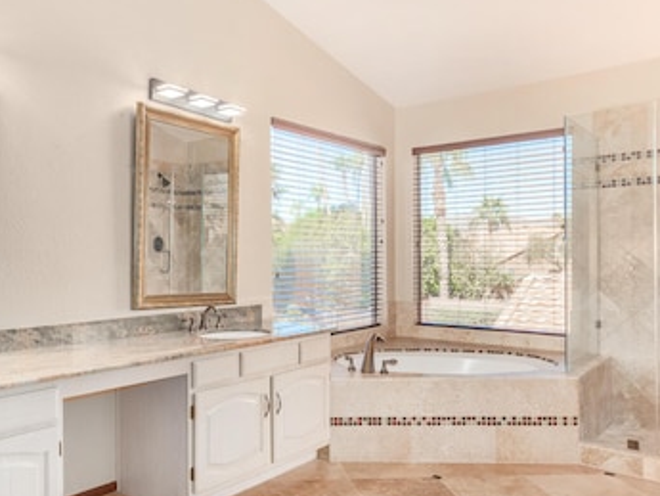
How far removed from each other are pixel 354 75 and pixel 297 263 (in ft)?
5.22

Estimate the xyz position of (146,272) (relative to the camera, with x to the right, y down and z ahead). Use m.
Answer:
(-0.96, 0.13, 2.80)

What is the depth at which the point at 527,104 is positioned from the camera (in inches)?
177

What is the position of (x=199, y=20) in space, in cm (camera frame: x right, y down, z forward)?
(-76, -130, 316)

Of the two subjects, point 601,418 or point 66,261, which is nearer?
point 66,261

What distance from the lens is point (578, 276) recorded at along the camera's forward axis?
159 inches

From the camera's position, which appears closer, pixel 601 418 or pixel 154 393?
pixel 154 393

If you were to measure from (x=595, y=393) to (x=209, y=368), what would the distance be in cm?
253

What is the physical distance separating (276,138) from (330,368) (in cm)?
154

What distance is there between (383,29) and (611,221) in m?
2.03

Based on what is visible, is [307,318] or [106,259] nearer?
[106,259]

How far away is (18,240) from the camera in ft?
7.42

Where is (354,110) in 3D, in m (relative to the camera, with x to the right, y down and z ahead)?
(0.16, -1.06, 4.47)

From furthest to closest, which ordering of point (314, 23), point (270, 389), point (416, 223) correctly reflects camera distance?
point (416, 223)
point (314, 23)
point (270, 389)

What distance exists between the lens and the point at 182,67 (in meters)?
3.05

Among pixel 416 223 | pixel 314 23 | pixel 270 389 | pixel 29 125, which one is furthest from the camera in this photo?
pixel 416 223

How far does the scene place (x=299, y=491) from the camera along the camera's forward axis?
286cm

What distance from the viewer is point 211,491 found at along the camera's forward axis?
2563mm

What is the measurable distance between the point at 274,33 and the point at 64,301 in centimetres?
224

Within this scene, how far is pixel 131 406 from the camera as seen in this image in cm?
266

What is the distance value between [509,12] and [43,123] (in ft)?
9.32

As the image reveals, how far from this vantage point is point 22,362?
6.58ft

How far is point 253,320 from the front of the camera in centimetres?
346
